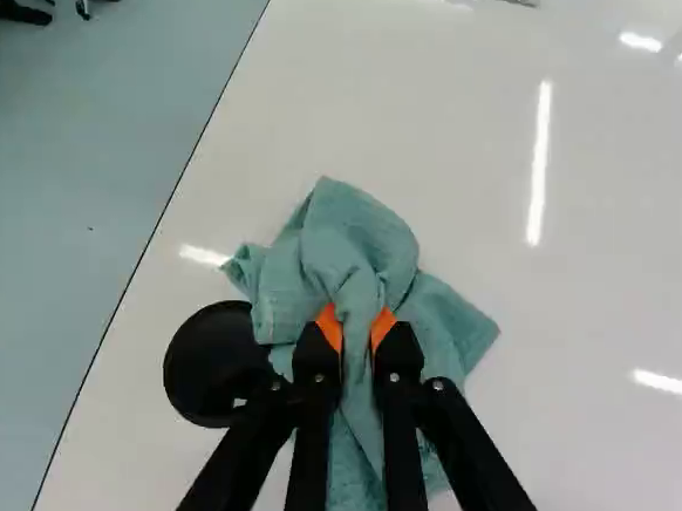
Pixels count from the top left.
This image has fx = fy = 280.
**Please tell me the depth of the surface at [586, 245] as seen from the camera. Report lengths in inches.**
~9 inches.

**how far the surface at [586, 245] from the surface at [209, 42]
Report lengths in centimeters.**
~171 centimeters.

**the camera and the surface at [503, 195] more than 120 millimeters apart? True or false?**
True.

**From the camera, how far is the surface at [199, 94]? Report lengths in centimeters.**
~125 centimeters.

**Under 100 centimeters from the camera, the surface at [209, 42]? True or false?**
False.

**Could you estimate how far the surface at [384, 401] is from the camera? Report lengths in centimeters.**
~11 centimeters.

